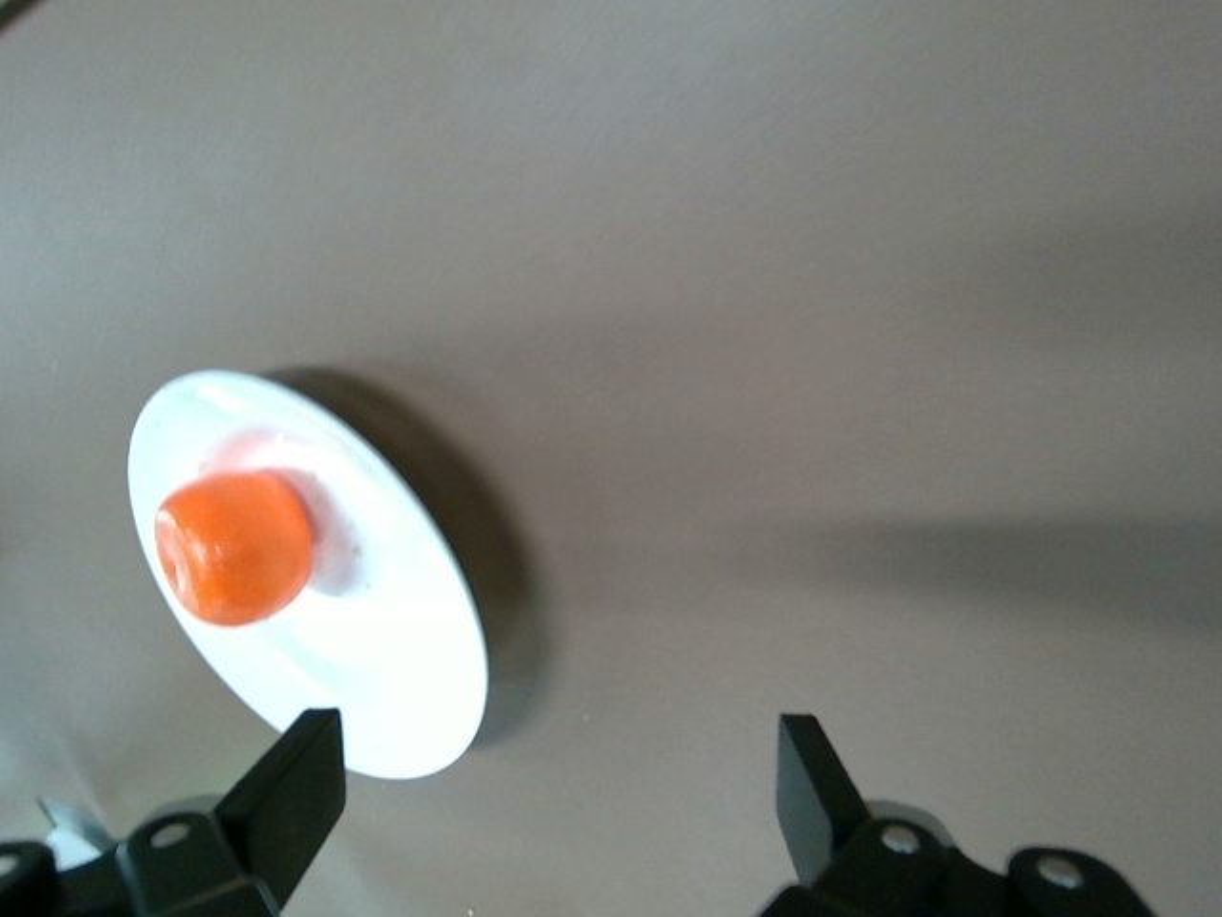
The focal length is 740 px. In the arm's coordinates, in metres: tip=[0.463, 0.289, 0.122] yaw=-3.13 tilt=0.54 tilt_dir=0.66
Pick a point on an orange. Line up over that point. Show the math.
Orange: at (235, 535)
Going straight down, the gripper lands at: (730, 498)
Offset right in the image ~ -0.208 m
Offset up in the image ~ -0.042 m
Image right, in the arm's axes = (cos(yaw), sin(yaw)) = (cos(-3.13), sin(-3.13)) = (-1.000, -0.012)
Image up, in the arm's axes = (-sin(yaw), cos(yaw)) = (0.012, -1.000)
Move = offset right * image right + offset up * image up = -0.208 * (-1.000, -0.012) + (-0.042) * (0.012, -1.000) = (0.207, 0.044) m
Goal = tip + move = (0.463, 0.289) + (0.207, 0.044) = (0.670, 0.333) m
Distance to move = sqrt(0.207**2 + 0.044**2) = 0.212 m
Lined up before moving (within 0.02 m)? 0.212 >= 0.02, so no
